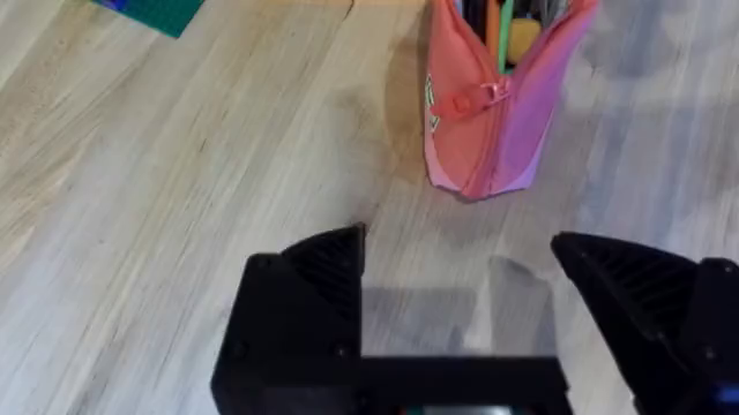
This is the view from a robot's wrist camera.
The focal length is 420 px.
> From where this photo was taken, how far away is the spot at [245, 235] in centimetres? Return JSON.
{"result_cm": 31.0}
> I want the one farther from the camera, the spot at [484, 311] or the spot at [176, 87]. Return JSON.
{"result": "spot at [176, 87]"}
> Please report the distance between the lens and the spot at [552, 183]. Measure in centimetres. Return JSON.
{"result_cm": 32.3}
